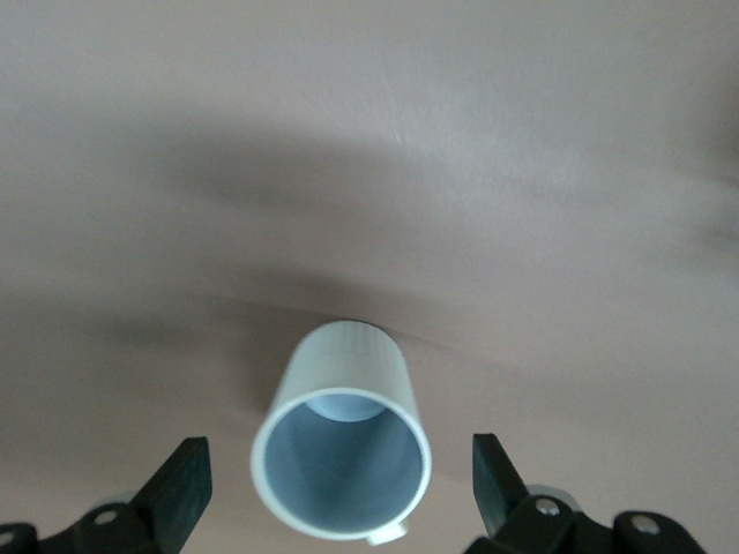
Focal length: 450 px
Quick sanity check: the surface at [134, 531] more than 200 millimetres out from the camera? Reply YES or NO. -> NO.
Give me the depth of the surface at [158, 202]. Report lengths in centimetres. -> 26.3
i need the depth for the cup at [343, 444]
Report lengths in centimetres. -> 28.0
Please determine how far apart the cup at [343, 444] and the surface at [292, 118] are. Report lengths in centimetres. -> 19.9
